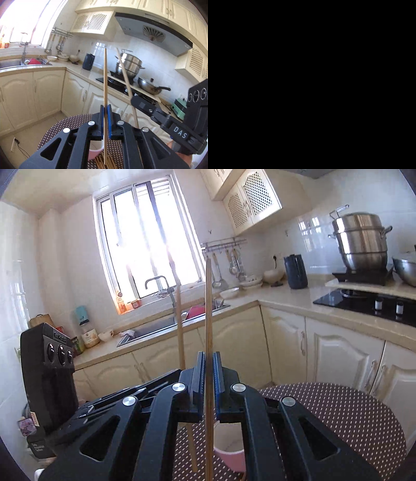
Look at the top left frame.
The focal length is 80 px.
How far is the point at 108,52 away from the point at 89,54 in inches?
14.78

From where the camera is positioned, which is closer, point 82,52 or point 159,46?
point 159,46

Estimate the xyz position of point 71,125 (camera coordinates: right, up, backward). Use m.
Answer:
(-0.153, -0.177, -0.317)

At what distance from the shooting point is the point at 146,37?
32.29 inches

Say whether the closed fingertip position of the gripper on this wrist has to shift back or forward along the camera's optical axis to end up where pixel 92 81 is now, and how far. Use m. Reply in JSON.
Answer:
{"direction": "forward", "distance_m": 0.606}

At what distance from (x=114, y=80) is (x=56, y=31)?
3.972 ft

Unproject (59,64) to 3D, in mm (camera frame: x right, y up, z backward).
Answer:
(-584, 293, -874)

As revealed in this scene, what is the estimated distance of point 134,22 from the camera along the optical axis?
1.938ft

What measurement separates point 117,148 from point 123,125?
31.3 cm

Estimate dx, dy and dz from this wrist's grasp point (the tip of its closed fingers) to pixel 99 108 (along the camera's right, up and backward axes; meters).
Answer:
(-0.047, -0.176, -0.634)

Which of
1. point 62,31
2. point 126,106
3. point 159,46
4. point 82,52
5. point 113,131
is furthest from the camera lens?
point 82,52

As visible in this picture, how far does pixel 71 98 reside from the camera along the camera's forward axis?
926 mm

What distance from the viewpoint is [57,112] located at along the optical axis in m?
1.04

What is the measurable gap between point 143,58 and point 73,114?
1.25 metres

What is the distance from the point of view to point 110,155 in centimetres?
23.4

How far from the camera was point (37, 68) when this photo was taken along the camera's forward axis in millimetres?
533

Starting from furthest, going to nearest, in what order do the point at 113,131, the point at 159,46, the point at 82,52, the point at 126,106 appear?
the point at 82,52 > the point at 159,46 > the point at 126,106 > the point at 113,131

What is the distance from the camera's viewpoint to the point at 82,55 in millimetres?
1442

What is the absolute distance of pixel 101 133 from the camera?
65mm

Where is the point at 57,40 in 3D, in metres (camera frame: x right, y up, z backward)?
(-0.798, 0.785, -0.998)

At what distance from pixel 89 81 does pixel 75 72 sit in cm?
20.7

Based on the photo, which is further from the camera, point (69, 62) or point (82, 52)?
point (82, 52)

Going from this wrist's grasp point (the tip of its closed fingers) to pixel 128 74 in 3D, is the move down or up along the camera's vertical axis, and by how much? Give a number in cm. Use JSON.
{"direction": "up", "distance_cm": 16.1}

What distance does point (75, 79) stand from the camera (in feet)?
2.76

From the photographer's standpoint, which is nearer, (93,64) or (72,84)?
(72,84)

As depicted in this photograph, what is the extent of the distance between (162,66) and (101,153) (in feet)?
3.99

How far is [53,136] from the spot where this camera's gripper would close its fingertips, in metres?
0.27
